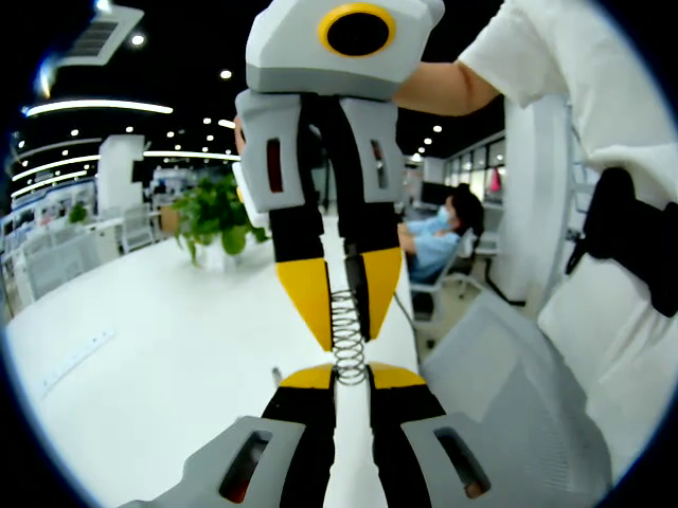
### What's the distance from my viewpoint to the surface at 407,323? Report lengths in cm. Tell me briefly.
Somewhere near 43.7 cm.

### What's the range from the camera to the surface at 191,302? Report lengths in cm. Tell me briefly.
Somewhere near 43.2 cm.

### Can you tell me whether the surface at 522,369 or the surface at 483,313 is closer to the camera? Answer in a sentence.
That would be the surface at 522,369.

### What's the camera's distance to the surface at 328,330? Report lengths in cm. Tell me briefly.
9.9 cm from the camera.

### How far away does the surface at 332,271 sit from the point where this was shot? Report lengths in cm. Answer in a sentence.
I'd say 68.1 cm.

